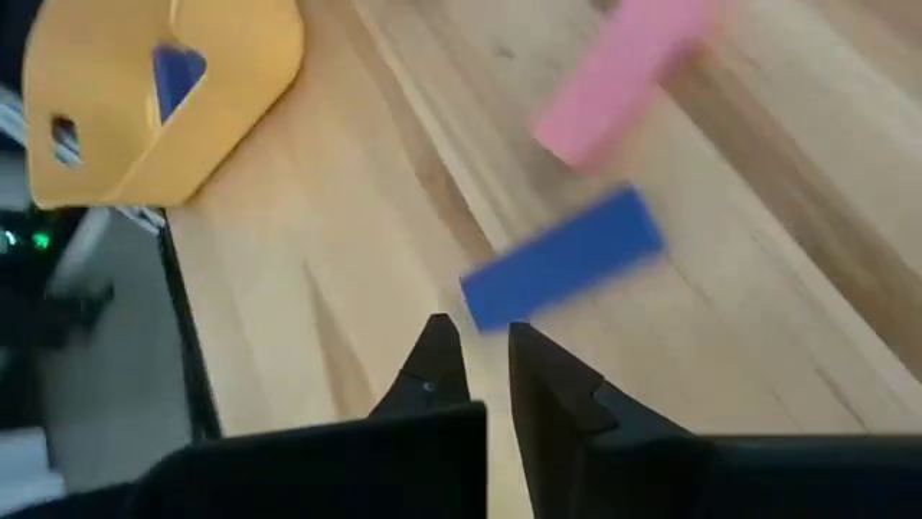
### How much length does the blue block @ <584, 253> have? Roughly is fine.
The true length of the blue block @ <584, 253>, not its pixel size, is 80 millimeters.

### Quick check: width of the blue block @ <584, 253>? Roughly is fine.
The real width of the blue block @ <584, 253> is roughly 26 millimeters.

